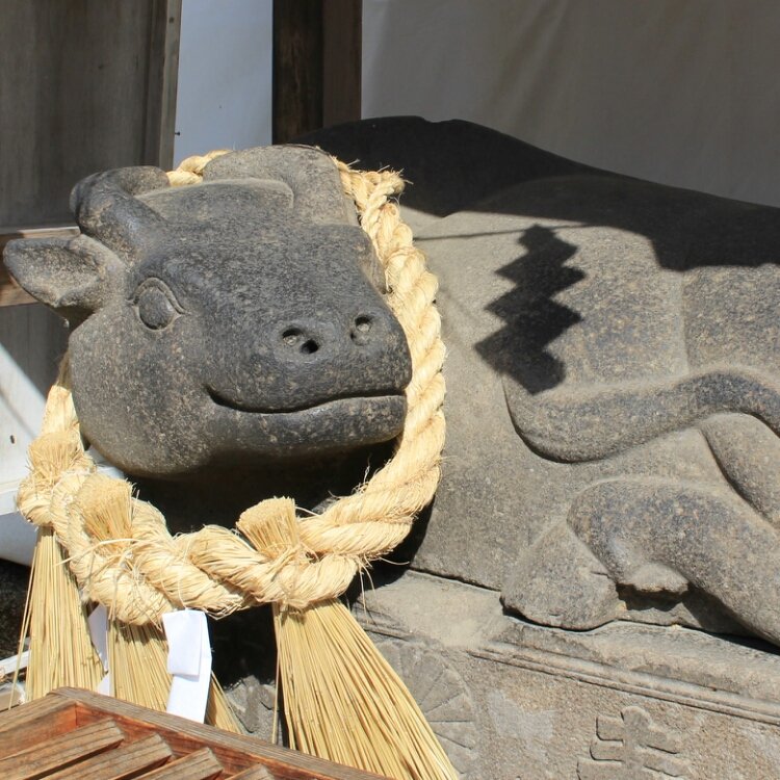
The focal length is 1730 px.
Q: does the straw rope at 217,551 exceed 1 m in distance from the camera
A: Yes.
Q: does the surface at 744,473 exceed 1 m in distance from the camera
A: Yes.
Q: does the surface at 270,241 exceed 5 m in distance from the camera
A: No.
Q: does the surface at 447,449 exceed 4 m in distance from the camera
A: No.
Q: does the surface at 479,331 exceed 1 m in distance from the camera
A: Yes.
Q: Measure how far the straw rope at 217,551 and the surface at 270,241 are from each other. (in meters)
A: About 0.38 m.
